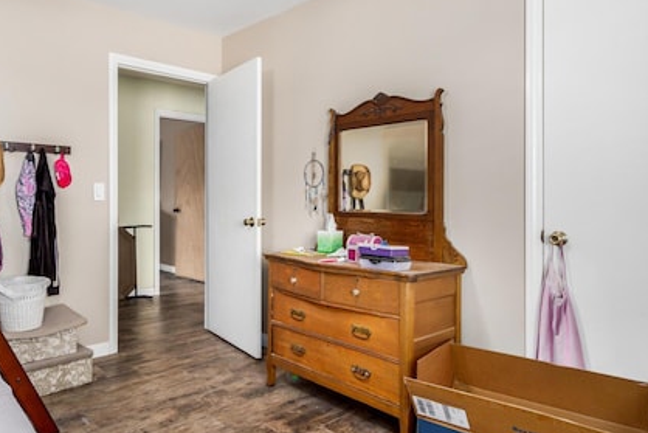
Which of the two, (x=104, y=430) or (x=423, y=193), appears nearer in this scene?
(x=104, y=430)

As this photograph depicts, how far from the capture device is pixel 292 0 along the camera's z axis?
3242 mm

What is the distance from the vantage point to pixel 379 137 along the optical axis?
284cm

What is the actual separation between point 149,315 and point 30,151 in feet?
6.73

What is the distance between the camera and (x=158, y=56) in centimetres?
347

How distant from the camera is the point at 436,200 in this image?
2578mm

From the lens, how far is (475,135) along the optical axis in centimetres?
246

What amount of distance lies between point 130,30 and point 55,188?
130 cm

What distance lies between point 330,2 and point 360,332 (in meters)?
2.12

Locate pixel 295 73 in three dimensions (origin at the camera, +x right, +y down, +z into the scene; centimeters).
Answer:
(-21, -103, 335)

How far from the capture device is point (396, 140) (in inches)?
108

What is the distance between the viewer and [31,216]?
2780 mm

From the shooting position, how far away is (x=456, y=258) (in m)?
2.53

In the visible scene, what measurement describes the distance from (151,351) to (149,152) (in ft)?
8.29

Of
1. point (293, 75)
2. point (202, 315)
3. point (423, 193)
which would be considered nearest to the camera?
point (423, 193)

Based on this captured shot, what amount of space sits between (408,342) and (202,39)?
292 centimetres

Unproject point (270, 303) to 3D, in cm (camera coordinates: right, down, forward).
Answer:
(-34, 53, 289)

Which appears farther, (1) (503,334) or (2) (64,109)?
(2) (64,109)

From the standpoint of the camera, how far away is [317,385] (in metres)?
2.91

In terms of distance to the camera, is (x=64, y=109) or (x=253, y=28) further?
(x=253, y=28)

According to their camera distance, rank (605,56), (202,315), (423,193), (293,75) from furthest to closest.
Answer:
(202,315) > (293,75) > (423,193) > (605,56)

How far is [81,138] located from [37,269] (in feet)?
2.99

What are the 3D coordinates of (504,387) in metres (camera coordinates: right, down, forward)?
(0.81, 0.77, 2.31)
